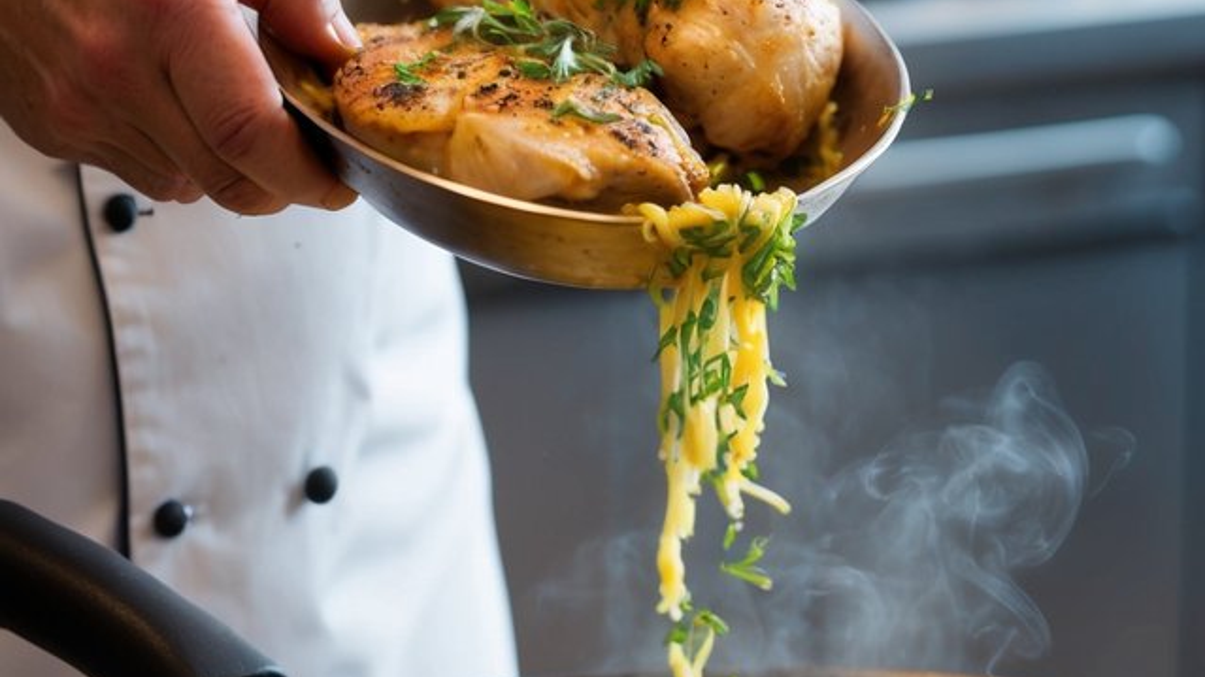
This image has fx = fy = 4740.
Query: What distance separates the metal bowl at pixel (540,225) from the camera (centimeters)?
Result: That's 127.8 cm.
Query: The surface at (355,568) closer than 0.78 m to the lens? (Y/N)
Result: N.
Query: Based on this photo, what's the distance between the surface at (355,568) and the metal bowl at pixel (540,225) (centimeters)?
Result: I get 38.0 cm.
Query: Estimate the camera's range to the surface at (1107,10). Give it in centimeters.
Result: The depth is 234.8 cm.
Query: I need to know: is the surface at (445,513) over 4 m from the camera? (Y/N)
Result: N.
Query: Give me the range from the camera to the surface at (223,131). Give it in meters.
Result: Its depth is about 1.259 m.
